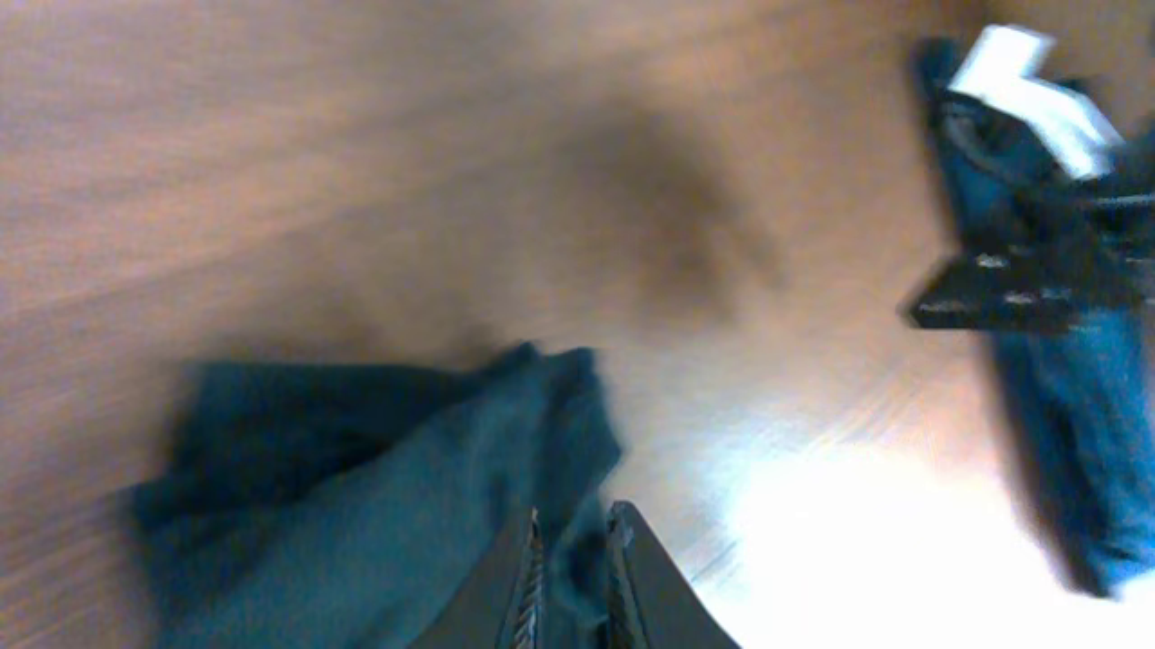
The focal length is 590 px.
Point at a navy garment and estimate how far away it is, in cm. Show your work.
Location: (347, 484)
Endpoints: (130, 495), (596, 495)
Size in pixels = 596 − 130 = 466 px
Actual size ≈ 18.7 cm
Distance = focal length × actual size ÷ size in pixels = 590 × 18.7 ÷ 466 = 23.7 cm
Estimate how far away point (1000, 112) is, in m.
0.267
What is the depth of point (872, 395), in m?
0.405
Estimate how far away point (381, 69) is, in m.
0.301
